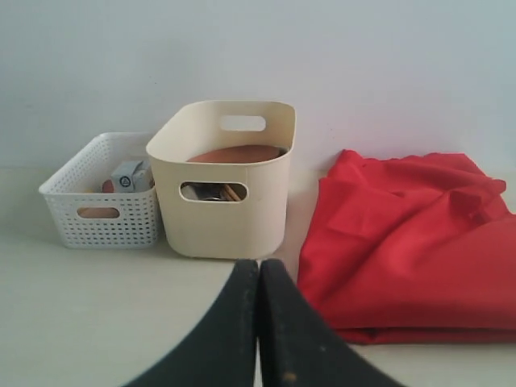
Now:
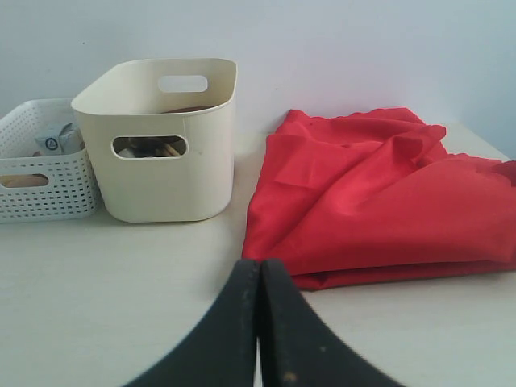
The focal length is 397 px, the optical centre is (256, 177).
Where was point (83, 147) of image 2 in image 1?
[152, 185]
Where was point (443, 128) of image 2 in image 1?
[503, 182]
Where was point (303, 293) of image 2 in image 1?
[353, 348]
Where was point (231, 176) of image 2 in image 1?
[285, 218]
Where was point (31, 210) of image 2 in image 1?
[101, 238]
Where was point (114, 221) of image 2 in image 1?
[173, 254]
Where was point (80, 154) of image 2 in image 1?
[149, 192]
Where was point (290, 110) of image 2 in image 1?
[343, 150]
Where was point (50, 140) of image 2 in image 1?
[124, 178]
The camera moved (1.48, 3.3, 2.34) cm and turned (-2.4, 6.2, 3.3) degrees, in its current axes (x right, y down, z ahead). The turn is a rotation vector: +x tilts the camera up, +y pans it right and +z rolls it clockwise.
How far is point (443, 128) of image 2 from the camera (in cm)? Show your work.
Same point in image 1: (503, 182)
Lens distortion: small
Corrected for the turn = (503, 182) rotated by (2.4, -6.2, -3.3) degrees = (447, 153)
Parallax in y = 153 - 128 = 25 px
Pixels from centre = 153 - 177 = -24 px
Depth = (focal length * move down - pixels from centre * move ahead) / parallax = (397 * 3.3 - (-24) * 2.34) / 25 = (1310.1 - (-56.16)) / 25 = 1366.26 / 25 = 54.7 cm
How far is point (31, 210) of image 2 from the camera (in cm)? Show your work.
Same point in image 1: (101, 238)
Lens distortion: small
Corrected for the turn = (101, 238) rotated by (2.4, -6.2, -3.3) degrees = (54, 234)
Parallax in y = 234 - 210 = 24 px
Pixels from centre = 234 - 177 = 57 px
Depth = (focal length * move down - pixels from centre * move ahead) / parallax = (397 * 3.3 - 57 * 2.34) / 24 = (1310.1 - 133.38) / 24 = 1176.72 / 24 = 49.0 cm
